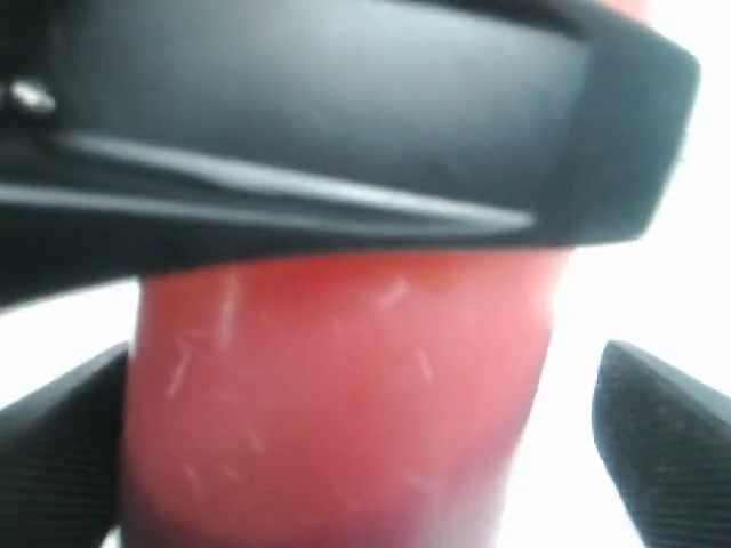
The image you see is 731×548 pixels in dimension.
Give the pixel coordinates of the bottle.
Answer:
(344, 399)

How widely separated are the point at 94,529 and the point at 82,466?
0.45 inches

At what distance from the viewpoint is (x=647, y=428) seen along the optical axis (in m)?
0.081

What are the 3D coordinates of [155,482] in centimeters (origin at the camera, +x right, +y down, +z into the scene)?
(-2.8, 3.1, 7.7)

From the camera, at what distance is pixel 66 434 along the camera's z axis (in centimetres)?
7.6

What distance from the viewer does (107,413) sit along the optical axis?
0.082 m

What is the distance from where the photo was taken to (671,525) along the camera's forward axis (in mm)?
66

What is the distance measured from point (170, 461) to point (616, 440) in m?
0.063

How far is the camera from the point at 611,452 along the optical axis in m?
0.081

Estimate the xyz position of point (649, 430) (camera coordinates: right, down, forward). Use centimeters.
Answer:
(4.0, 2.5, 8.1)

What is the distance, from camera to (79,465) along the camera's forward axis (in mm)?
72

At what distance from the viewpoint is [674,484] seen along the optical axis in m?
0.064

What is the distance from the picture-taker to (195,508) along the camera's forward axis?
0.076 m
